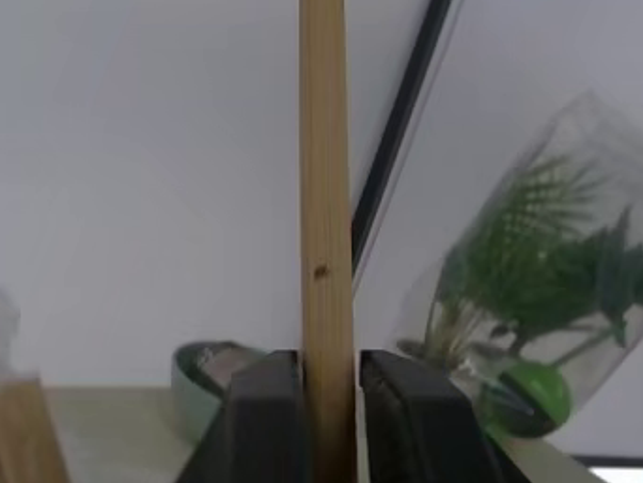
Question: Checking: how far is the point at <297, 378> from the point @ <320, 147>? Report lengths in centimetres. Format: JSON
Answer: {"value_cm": 3.1}

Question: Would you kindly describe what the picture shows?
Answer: A pale wooden stick stands vertically between two dark gripper fingers, with a greenish round container behind it and green foliage in clear wrapping to the right.

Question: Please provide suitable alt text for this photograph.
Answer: A dark gripper holds an upright strip of light wood, with wrapped greenery blurred in the background.

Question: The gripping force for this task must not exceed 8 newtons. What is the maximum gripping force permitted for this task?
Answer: The maximum permitted gripping force is 8 newtons.

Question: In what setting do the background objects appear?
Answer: A pale surface before a whitish backdrop

